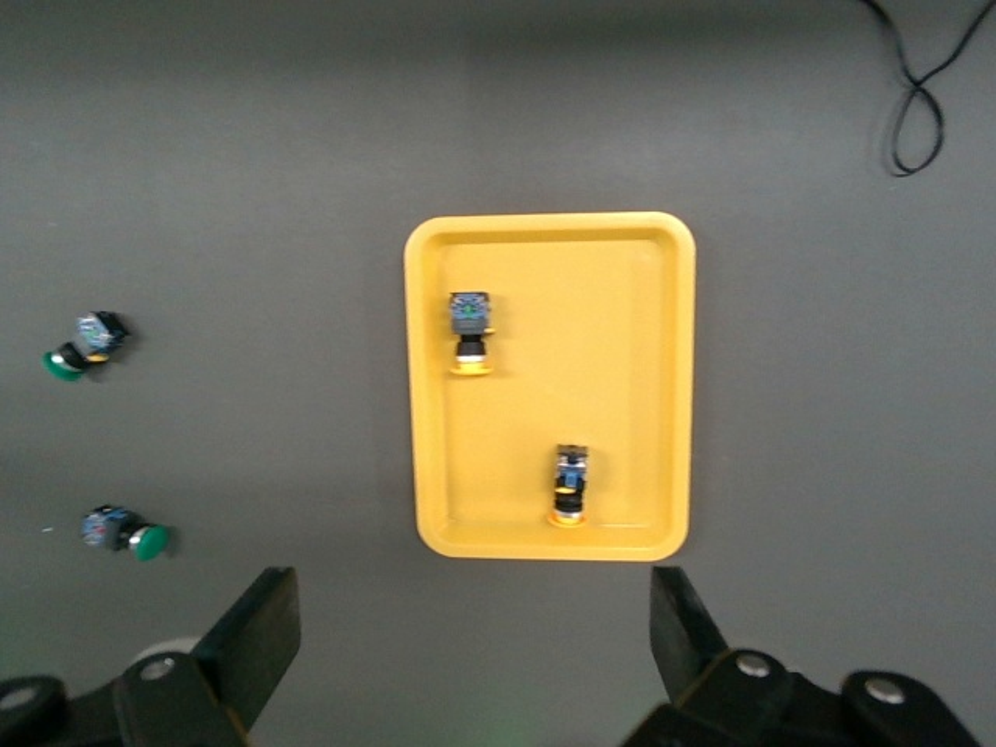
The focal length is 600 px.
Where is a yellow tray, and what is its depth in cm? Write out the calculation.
Location: (623, 360)
Edges: (549, 213), (549, 559)
Apparent size = 559 - 213 = 346 px
Actual size ≈ 33.2 cm
Distance from the camera = focal length · actual size / apparent size = 600 · 33.2 / 346 = 57.6 cm
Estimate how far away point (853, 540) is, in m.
0.59
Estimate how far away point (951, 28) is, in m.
0.51
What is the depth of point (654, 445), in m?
0.59
